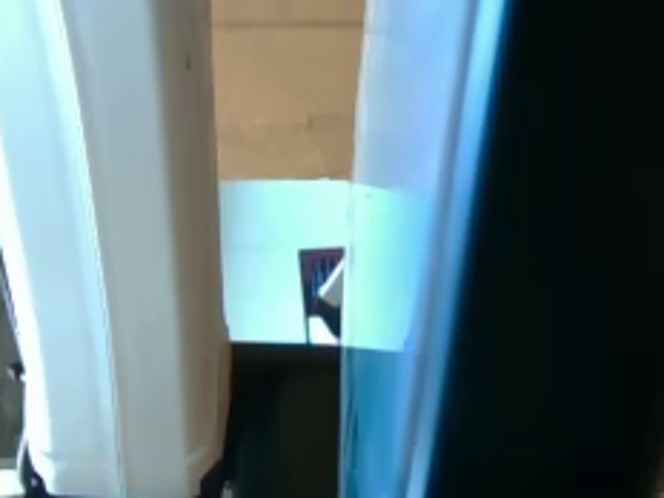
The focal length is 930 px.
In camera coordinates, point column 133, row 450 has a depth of 27.1 centimetres.
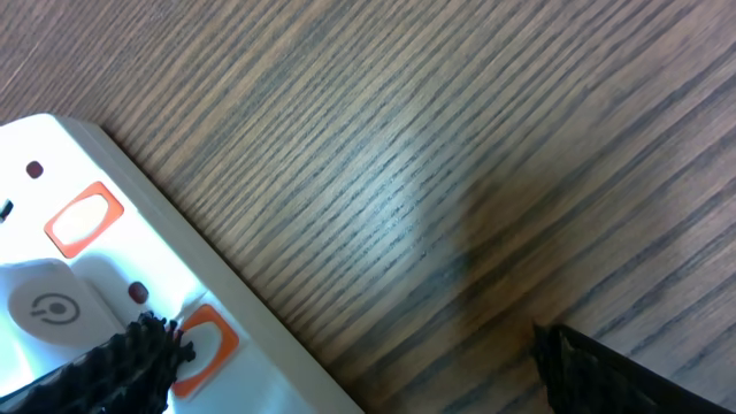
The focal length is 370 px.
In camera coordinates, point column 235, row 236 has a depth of 12.8 centimetres.
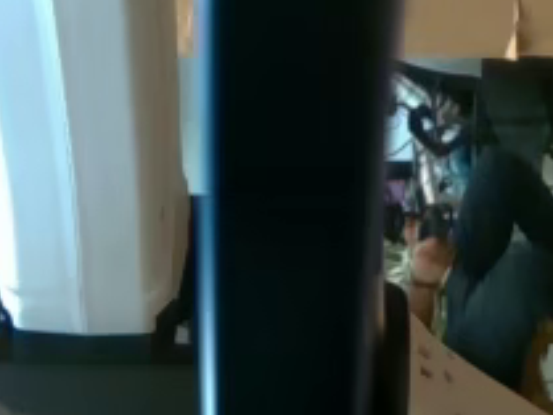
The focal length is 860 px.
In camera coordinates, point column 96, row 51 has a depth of 23.7 centimetres.
